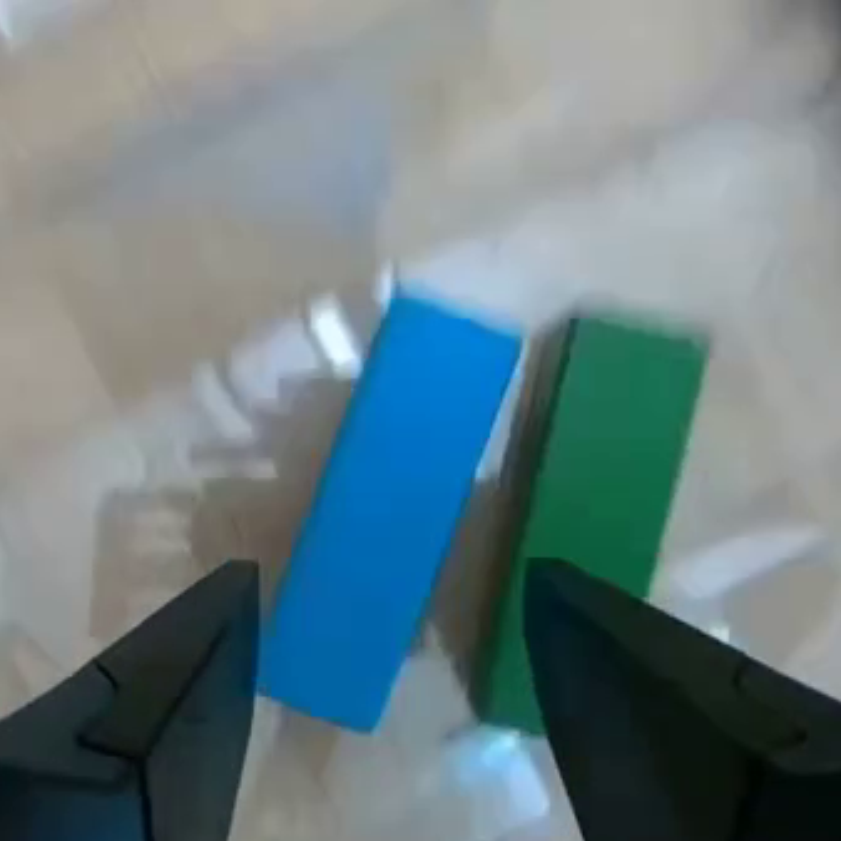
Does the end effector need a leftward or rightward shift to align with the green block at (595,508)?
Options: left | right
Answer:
right
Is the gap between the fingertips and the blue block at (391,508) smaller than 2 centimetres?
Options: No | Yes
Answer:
No
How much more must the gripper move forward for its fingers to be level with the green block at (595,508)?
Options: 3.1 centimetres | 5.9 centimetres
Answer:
3.1 centimetres
